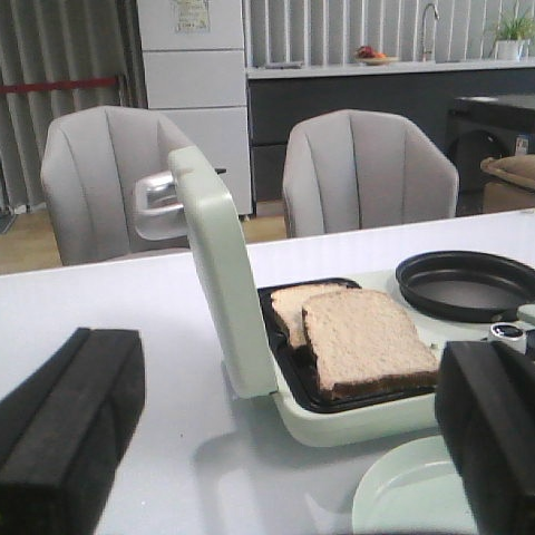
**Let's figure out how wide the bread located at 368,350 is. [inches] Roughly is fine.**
I'd estimate 4 inches.

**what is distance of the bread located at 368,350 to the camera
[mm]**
Around 477 millimetres.

